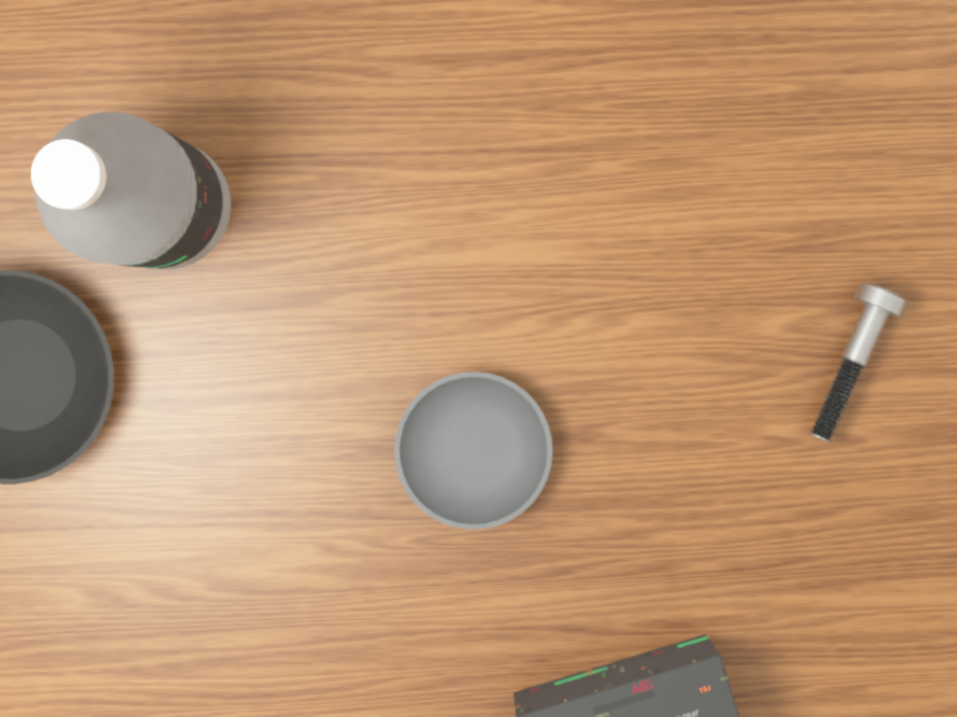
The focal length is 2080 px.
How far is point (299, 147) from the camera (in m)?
1.219
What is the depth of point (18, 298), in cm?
120.7
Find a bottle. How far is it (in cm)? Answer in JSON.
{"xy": [130, 193], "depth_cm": 98.8}
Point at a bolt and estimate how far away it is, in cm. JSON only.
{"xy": [858, 352], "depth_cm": 120.0}
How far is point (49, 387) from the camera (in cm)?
121.8
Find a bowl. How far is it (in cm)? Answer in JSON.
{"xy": [473, 450], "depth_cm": 122.0}
